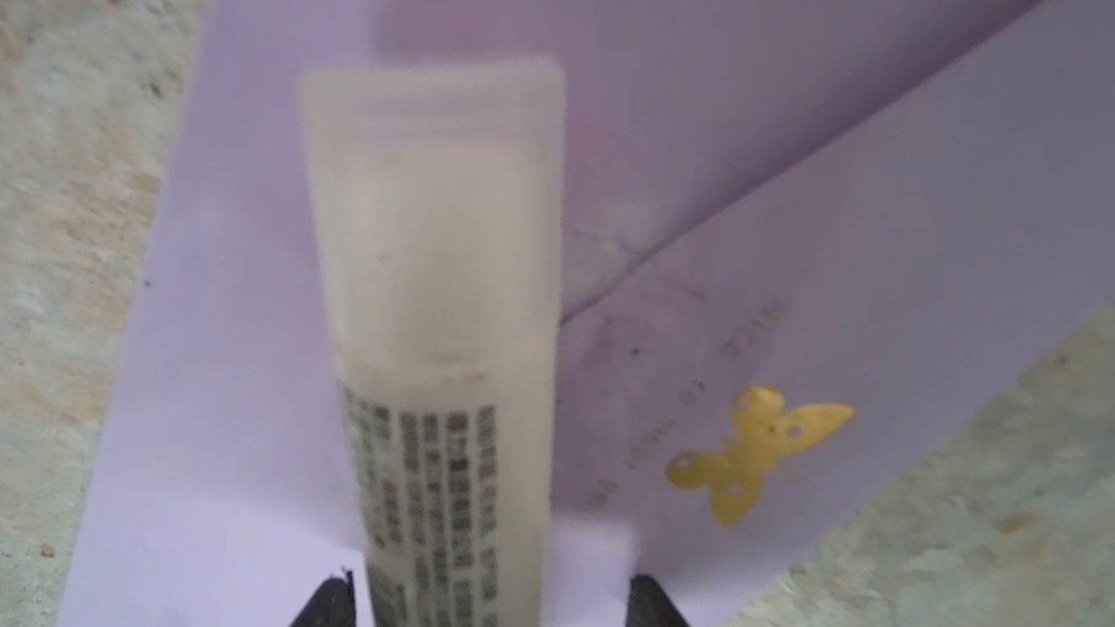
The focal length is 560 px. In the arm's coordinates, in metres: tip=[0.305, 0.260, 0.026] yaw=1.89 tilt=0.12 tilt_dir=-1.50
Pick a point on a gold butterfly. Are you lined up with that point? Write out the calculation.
Gold butterfly: at (756, 452)
Going straight down, the gripper lands at: (476, 562)
Error right in the picture ≈ 0.042 m
Error up in the picture ≈ 0.029 m
Picture right, in the arm's axes = (cos(yaw), sin(yaw)) = (cos(1.89), sin(1.89)) = (-0.314, 0.949)
Picture up, in the arm's axes = (-sin(yaw), cos(yaw)) = (-0.949, -0.314)
Move = error right × picture right + error up × picture up = 0.042 × (-0.314, 0.949) + 0.029 × (-0.949, -0.314) = (-0.041, 0.031) m
New position = tip + move = (0.305, 0.260) + (-0.041, 0.031) = (0.264, 0.291) m
Length of the move = √((-0.041)² + 0.031²) = 0.051 m
Lined up (within 0.02 m)? 0.051 ≥ 0.02, so no
